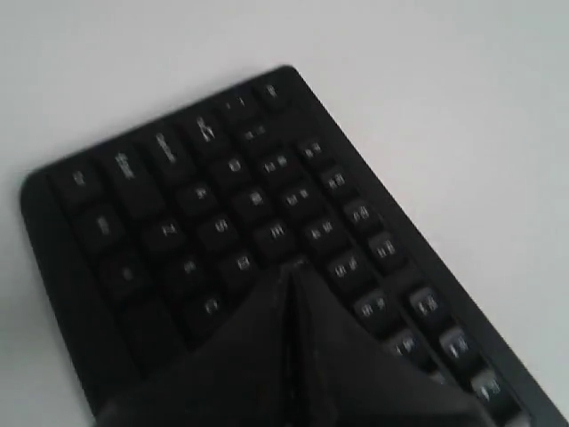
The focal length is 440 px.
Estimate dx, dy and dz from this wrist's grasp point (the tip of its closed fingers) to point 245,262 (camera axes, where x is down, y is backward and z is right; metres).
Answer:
(-0.007, -0.056, -0.017)

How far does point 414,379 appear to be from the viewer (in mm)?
62

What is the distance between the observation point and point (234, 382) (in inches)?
2.37

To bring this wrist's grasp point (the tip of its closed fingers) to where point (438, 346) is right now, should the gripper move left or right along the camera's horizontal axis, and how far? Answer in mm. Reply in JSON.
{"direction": "right", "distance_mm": 58}

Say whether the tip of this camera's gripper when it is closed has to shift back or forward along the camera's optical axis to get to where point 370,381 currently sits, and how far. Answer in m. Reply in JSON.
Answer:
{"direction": "back", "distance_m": 0.059}

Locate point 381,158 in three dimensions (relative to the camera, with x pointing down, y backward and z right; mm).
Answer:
(-19, -225, 50)

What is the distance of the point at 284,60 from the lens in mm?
244

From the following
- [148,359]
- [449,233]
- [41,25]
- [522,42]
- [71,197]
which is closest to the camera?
[148,359]

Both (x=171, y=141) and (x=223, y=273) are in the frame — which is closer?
(x=223, y=273)

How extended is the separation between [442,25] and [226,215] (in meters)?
0.185

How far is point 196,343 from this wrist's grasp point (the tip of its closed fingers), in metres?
0.059

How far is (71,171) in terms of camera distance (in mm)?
186

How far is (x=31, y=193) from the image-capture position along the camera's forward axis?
185 mm

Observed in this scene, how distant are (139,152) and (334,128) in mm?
89

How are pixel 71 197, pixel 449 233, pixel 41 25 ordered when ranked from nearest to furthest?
pixel 71 197 < pixel 449 233 < pixel 41 25

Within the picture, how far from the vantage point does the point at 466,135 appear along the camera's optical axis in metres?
0.236

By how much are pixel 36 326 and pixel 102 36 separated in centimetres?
14.9

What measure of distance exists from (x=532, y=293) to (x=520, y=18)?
0.176 metres

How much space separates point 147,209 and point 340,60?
139 mm

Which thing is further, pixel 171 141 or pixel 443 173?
pixel 443 173

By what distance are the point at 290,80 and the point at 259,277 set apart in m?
0.100

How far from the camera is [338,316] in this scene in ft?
0.284

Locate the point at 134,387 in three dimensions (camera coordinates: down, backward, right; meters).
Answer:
(0.069, -0.159, -0.054)

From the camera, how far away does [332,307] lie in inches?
3.57

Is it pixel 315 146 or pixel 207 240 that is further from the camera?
pixel 315 146

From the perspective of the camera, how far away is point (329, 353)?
71mm

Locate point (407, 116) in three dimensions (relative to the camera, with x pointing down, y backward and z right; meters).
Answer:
(-0.043, -0.238, 0.067)
